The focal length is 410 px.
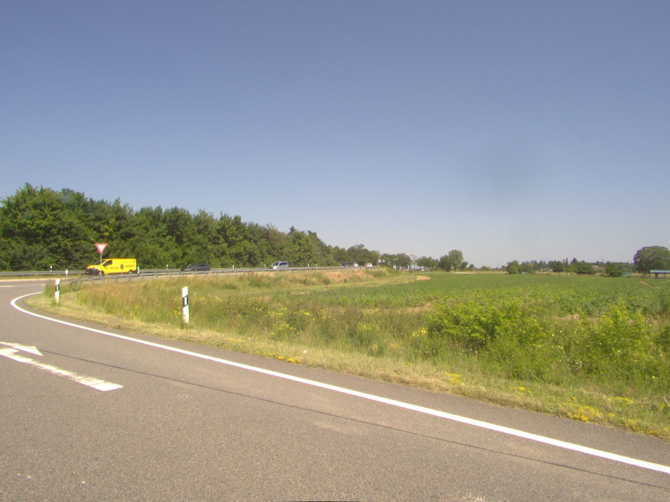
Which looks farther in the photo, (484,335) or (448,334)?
(448,334)

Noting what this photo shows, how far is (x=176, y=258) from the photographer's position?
60.4 meters

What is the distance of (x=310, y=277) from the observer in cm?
6466

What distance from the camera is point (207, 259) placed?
65713 mm

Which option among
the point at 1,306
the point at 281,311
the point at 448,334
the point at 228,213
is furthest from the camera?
the point at 228,213

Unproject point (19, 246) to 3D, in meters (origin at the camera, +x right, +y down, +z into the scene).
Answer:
(-35.02, -0.45, 44.42)

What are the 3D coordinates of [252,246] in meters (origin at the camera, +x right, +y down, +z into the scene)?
(-15.35, -0.73, 75.43)

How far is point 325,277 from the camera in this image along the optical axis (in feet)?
226

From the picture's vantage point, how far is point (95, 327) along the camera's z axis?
32.6ft

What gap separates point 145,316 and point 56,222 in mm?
43425

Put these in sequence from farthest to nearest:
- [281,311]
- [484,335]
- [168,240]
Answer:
1. [168,240]
2. [281,311]
3. [484,335]

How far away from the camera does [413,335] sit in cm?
967

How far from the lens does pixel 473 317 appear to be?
1028cm

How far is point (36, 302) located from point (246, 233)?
6341 cm

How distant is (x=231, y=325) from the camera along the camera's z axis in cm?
1175

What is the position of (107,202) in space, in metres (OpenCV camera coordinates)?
(-31.24, -6.38, 55.40)

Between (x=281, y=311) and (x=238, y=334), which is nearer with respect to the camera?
(x=238, y=334)

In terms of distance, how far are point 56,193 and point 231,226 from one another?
29524 mm

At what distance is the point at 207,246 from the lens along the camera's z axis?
66.8 metres

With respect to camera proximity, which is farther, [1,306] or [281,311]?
[1,306]

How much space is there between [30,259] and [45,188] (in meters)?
8.79

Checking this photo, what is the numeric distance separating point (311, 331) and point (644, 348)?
6.79 m

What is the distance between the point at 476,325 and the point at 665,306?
12701 millimetres
